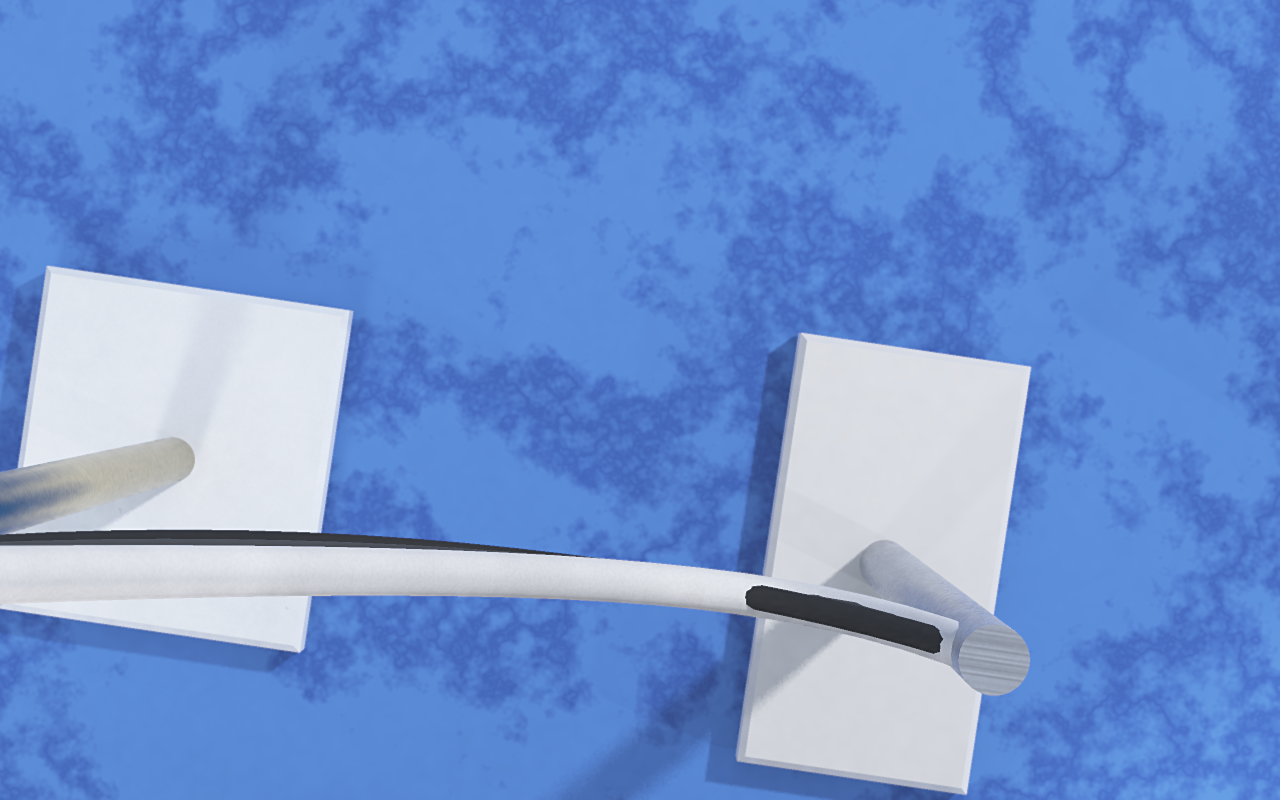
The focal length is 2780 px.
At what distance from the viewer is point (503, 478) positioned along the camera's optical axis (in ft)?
2.69

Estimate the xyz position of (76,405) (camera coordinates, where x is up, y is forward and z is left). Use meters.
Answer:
(-0.002, 0.805, 0.163)

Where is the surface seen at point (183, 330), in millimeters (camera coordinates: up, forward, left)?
(20, 804, 132)

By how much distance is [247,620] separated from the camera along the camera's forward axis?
0.81 meters

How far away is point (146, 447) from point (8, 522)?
179mm

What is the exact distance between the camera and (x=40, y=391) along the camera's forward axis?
0.81 meters

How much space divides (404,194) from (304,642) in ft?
0.44

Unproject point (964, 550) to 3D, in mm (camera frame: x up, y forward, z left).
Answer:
(-44, 807, -94)

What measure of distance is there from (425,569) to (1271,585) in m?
0.35

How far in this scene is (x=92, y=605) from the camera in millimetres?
806

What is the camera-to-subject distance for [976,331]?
820mm

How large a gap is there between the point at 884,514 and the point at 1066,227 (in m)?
0.10

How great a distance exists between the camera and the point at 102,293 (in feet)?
2.64

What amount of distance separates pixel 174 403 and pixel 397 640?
0.10m

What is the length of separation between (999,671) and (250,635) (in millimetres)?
306

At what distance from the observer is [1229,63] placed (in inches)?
32.24

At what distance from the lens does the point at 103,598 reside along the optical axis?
0.48 m

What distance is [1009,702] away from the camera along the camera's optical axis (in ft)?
2.70
